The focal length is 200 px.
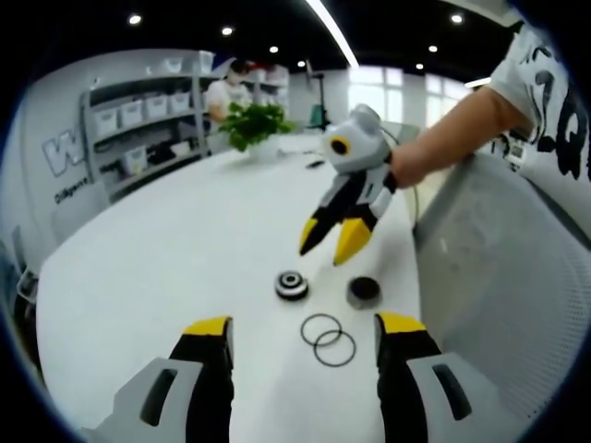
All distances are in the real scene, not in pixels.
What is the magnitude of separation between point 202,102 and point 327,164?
7.846 feet

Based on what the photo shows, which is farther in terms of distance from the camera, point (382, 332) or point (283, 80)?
point (283, 80)

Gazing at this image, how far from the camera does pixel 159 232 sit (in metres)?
0.390

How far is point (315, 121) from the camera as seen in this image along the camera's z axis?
1962 mm

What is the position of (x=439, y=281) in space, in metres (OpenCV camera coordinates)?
(0.210, 0.084, 0.235)

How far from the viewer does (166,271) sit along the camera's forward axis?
276 millimetres

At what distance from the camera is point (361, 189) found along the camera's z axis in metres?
0.259

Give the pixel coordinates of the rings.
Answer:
(328, 339)

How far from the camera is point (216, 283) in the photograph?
0.257m

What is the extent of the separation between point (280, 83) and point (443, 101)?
4052mm

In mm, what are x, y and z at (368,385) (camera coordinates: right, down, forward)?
(65, 150, 132)

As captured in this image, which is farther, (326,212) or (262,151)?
(262,151)

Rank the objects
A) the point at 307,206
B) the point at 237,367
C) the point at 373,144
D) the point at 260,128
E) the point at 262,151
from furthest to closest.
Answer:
the point at 262,151 → the point at 260,128 → the point at 307,206 → the point at 373,144 → the point at 237,367

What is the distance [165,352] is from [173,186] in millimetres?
752

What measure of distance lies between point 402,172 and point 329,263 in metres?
0.169

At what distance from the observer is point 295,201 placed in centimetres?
47.5

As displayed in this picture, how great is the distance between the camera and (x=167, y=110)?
1.572m

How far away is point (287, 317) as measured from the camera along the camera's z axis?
0.687 ft
